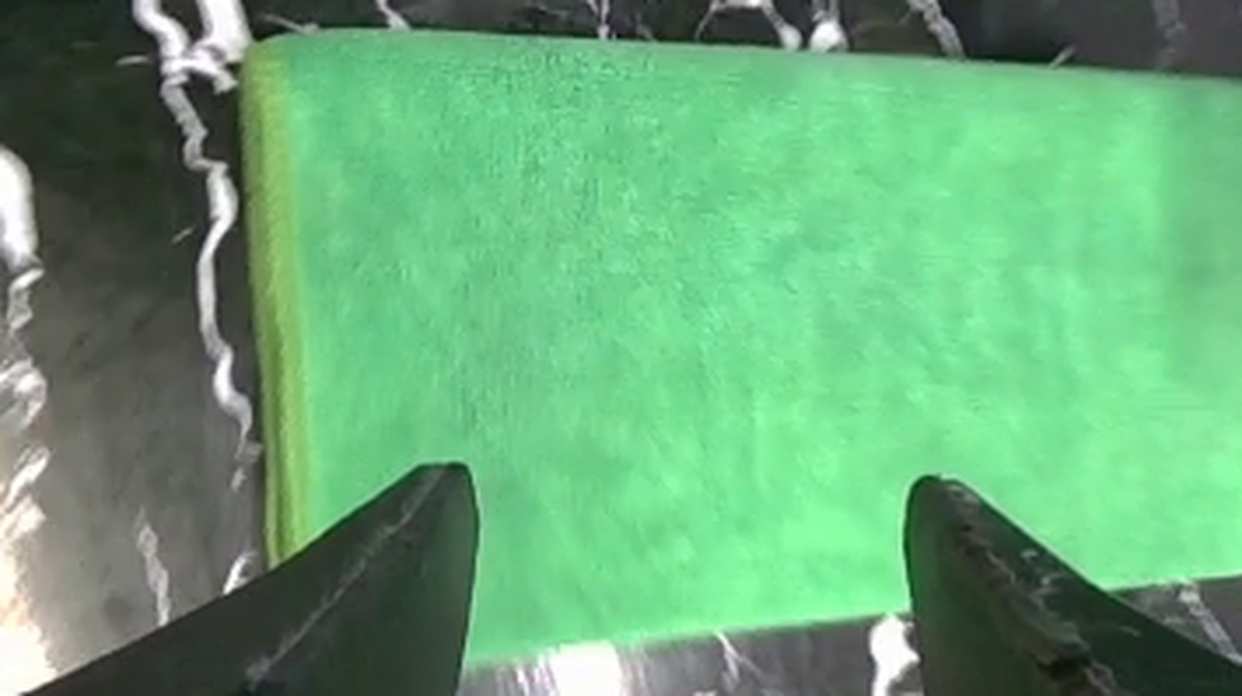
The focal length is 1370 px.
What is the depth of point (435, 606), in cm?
13.2
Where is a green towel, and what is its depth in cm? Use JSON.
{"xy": [704, 299], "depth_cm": 32.9}
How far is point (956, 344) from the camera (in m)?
0.354
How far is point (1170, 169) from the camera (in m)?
0.371
